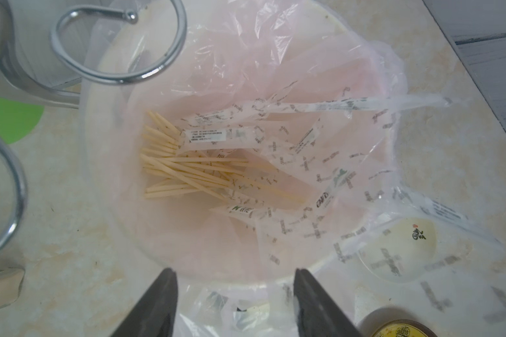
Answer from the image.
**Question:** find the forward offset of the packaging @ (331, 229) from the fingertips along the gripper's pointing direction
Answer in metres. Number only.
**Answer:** 0.044

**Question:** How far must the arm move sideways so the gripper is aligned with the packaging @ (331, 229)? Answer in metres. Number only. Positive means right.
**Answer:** 0.066

